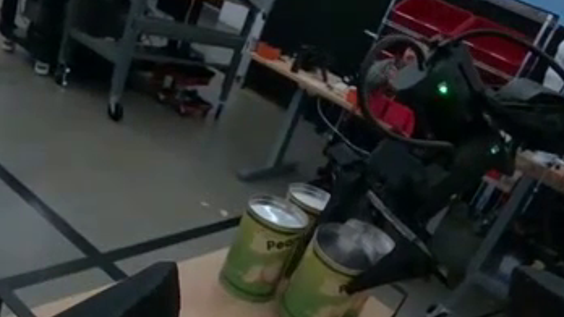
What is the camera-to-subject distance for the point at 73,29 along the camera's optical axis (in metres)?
3.875

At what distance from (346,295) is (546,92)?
269mm

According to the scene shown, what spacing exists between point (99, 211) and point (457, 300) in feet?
6.438

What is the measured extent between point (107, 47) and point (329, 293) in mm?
3631

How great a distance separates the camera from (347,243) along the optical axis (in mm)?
503

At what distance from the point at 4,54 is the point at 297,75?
2.297 m

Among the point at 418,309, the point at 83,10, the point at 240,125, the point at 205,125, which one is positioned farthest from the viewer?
the point at 240,125

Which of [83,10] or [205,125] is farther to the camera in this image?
[205,125]

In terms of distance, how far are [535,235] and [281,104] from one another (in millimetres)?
3212

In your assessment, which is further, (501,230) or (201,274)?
(501,230)

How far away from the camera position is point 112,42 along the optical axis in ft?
12.548

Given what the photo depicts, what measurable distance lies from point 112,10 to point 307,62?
4.985ft

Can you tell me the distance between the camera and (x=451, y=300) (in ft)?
9.156

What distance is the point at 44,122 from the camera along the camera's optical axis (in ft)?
10.755

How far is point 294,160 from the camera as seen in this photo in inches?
154.97

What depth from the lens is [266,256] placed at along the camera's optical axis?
0.542 m

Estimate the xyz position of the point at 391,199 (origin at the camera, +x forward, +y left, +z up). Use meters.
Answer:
(0.506, -0.107, -0.041)

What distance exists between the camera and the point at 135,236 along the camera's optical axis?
2480mm

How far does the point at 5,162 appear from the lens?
2689 millimetres

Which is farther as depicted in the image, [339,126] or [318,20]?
[318,20]

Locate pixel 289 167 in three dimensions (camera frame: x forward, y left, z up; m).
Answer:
(3.870, -0.059, -0.071)

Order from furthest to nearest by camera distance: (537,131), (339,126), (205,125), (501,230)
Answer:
(205,125)
(339,126)
(501,230)
(537,131)

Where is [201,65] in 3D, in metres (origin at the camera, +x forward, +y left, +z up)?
(4.360, 0.640, 0.743)
